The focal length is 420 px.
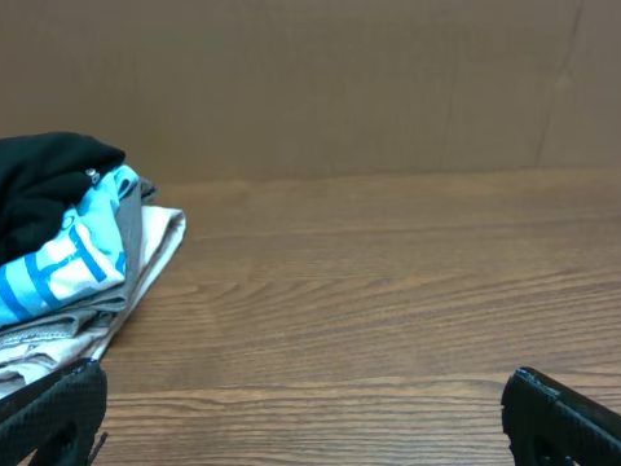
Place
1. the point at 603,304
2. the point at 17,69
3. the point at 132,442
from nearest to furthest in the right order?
the point at 132,442
the point at 603,304
the point at 17,69

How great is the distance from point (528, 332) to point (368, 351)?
0.133 meters

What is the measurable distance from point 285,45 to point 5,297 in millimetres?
404

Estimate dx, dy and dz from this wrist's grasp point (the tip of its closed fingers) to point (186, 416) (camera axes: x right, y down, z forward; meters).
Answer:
(-0.081, 0.089, 0.185)

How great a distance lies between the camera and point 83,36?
501 millimetres

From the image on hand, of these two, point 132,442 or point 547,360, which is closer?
point 132,442

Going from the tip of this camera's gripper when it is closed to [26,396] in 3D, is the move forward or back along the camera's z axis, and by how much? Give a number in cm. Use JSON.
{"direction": "back", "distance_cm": 2.4}

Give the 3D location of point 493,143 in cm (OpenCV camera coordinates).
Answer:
(26.4, -13.0, 60.5)

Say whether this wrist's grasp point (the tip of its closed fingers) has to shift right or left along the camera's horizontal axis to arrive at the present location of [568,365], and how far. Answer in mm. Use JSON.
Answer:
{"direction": "right", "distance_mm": 192}

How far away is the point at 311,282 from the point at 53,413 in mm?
330

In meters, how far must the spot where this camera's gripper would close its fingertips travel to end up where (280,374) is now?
0.225

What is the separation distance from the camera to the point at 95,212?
35.8 cm

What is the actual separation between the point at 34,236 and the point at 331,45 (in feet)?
1.293

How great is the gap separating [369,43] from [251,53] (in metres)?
0.147

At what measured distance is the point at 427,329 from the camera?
1.130ft

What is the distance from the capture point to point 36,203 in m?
0.311

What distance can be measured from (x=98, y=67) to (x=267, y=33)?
216mm

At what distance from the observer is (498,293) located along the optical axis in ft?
1.252

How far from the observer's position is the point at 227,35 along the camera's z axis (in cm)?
50.9

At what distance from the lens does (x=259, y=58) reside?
52.6cm

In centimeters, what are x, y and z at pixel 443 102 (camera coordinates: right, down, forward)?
(18.0, -17.6, 56.9)

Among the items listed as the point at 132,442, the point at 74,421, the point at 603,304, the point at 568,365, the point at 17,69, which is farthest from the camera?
the point at 17,69

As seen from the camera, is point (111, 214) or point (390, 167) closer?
point (111, 214)

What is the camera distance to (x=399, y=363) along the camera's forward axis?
1.034 ft

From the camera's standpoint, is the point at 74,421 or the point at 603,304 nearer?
the point at 74,421

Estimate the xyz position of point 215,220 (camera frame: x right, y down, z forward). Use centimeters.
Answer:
(-11.6, -1.5, 51.5)

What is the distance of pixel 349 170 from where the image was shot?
2.030 feet
